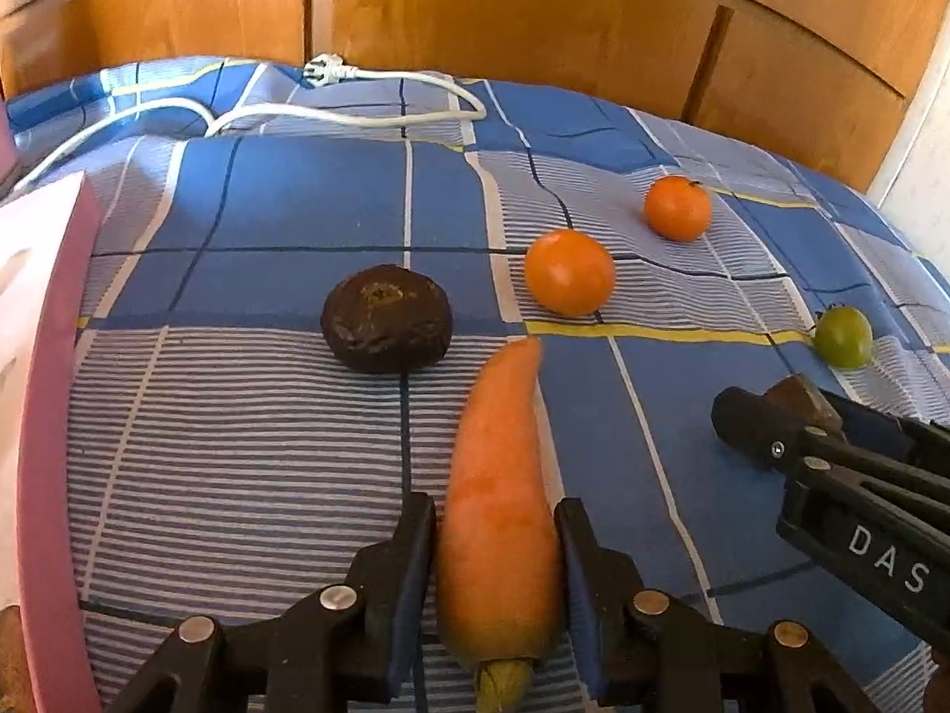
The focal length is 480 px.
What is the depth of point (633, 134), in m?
0.335
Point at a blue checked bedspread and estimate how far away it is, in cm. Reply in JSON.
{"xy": [249, 465], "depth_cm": 12.2}
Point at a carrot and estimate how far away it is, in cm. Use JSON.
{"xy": [500, 511], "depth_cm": 10.8}
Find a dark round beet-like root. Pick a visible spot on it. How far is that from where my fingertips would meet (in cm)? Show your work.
Where the fingertips would meet: at (490, 507), depth: about 13.1 cm
Dark round beet-like root: at (386, 330), depth: about 14.3 cm
Ahead = object depth - fingertip depth = 14.3 - 13.1 = 1.2 cm
Right of the fingertips: about -3.2 cm
Down from the fingertips: about -5.1 cm
Distance = sqrt(ahead^2 + right^2 + down^2) = sqrt(1.2^2 + (-3.2)^2 + (-5.1)^2) = 6.1 cm
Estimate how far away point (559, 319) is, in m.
0.186
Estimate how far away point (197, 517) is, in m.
0.108
